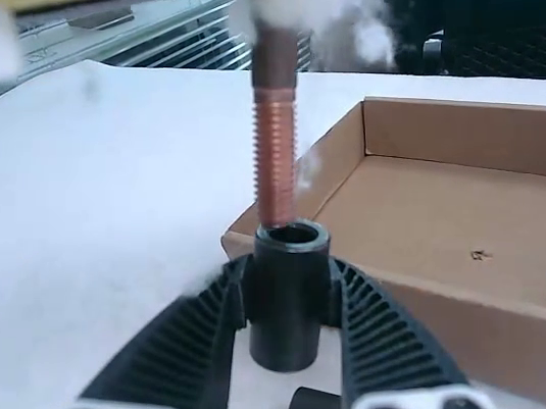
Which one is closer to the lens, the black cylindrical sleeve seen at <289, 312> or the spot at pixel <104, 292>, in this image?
black cylindrical sleeve seen at <289, 312>
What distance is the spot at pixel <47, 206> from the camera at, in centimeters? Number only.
35.9
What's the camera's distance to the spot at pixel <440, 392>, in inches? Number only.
3.1
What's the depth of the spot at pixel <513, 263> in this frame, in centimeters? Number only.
20.7
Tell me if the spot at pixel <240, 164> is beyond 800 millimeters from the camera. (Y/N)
N.
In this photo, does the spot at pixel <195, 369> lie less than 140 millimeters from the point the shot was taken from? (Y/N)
Y.
